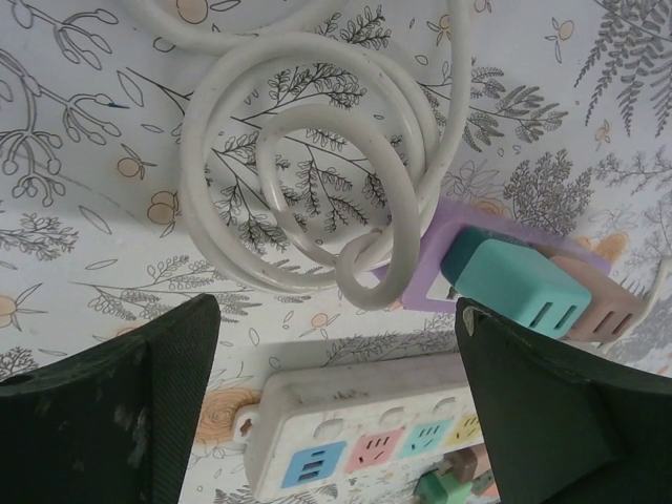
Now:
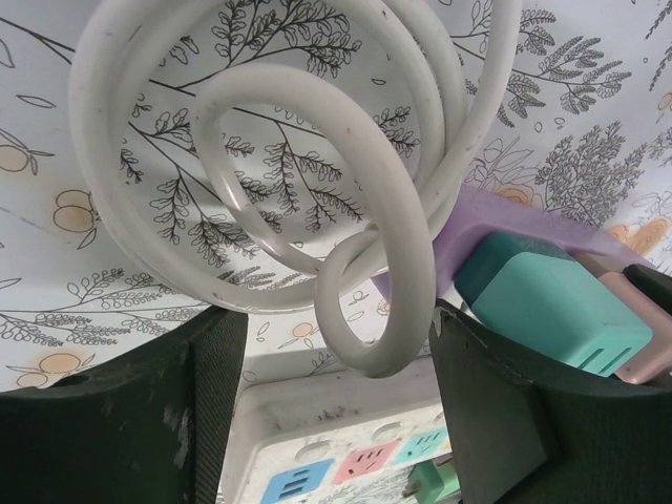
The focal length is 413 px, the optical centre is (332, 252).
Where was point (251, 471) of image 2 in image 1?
[277, 444]
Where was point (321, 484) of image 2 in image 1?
[335, 471]
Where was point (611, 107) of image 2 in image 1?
[556, 138]
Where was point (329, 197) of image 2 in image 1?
[342, 204]
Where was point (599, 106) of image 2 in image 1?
[546, 137]
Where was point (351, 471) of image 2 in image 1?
[361, 460]
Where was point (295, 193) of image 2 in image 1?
[318, 200]
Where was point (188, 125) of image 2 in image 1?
[249, 146]
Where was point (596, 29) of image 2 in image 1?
[534, 81]
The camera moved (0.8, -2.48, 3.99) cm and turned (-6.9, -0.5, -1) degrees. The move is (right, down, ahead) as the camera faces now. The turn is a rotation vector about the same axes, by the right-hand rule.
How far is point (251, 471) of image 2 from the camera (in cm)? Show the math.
Match in image 1: (277, 444)
Lens distortion: small
Without the rotation = (277, 444) rotated by (6.9, 0.5, 1) degrees = (280, 385)
Disparity in y = 385 - 471 = -86 px
Pixels from centre = 385 - 252 = 133 px
Depth = (focal length * move down - pixels from centre * move ahead) / disparity = (413 * (-2.48) - 133 * 3.99) / (-86) = (-1024.24 - 530.67) / (-86) = -1554.91 / (-86) = 18.1 cm
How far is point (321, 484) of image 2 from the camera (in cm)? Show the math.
Match in image 1: (335, 471)
Lens distortion: small
Without the rotation = (335, 471) rotated by (6.9, 0.5, 1) degrees = (335, 411)
Disparity in y = 411 - 484 = -73 px
Pixels from centre = 411 - 252 = 159 px
Depth = (focal length * move down - pixels from centre * move ahead) / disparity = (413 * (-2.48) - 159 * 3.99) / (-73) = (-1024.24 - 634.41) / (-73) = -1658.65 / (-73) = 22.7 cm
